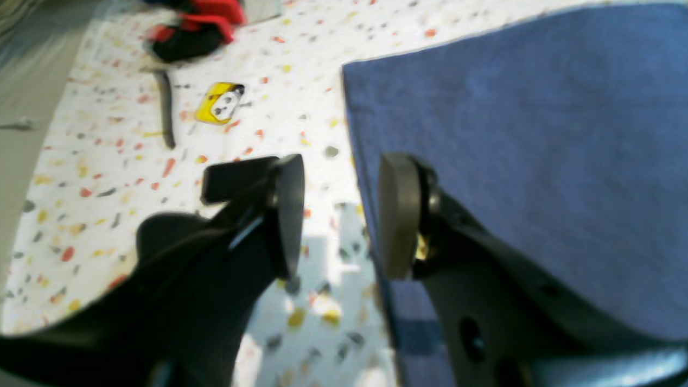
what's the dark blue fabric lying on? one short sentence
The dark blue fabric is lying on a white speckled surface.

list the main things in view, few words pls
dark blue cloth, speckled tablecloth, small yellow item, black objects, gripper

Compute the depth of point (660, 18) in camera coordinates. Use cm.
About 23.0 cm from the camera.

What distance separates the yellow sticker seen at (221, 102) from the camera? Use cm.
Approximately 30.3 cm.

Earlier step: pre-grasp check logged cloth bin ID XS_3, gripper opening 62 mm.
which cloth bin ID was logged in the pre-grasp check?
XS_3

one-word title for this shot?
Fabric

